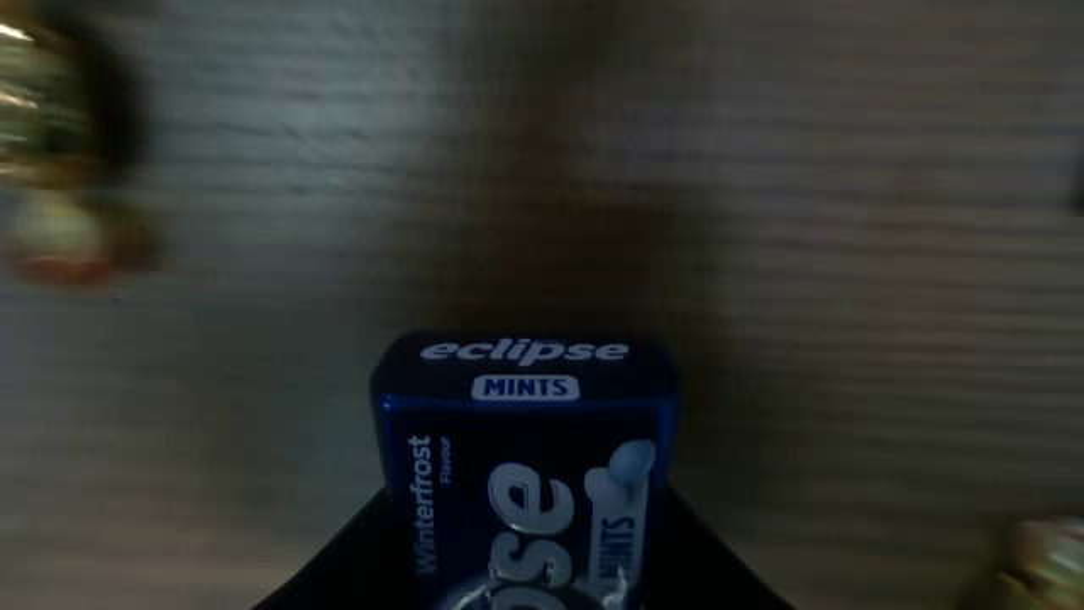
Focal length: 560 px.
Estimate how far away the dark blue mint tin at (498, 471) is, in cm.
6.8
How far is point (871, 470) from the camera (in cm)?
11.3
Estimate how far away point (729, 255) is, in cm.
9.9
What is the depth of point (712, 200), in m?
0.10
